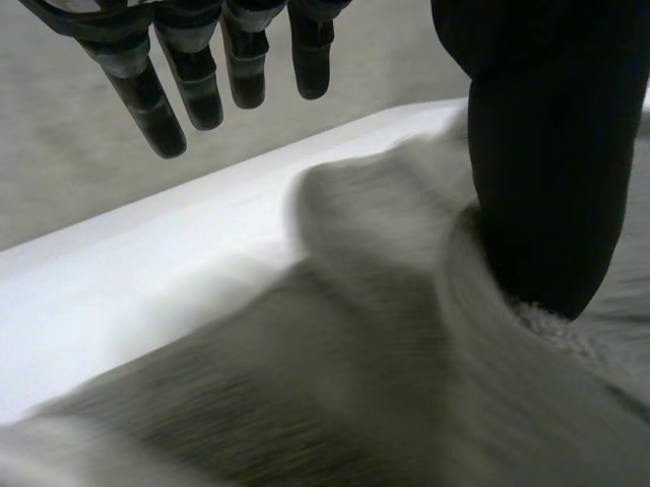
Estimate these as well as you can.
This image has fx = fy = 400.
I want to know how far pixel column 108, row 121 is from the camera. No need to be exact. 526 millimeters
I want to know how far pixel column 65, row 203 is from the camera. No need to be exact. 511 millimeters
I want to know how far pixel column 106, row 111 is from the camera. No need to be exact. 523 millimeters
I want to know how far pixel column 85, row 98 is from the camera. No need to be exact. 506 millimeters
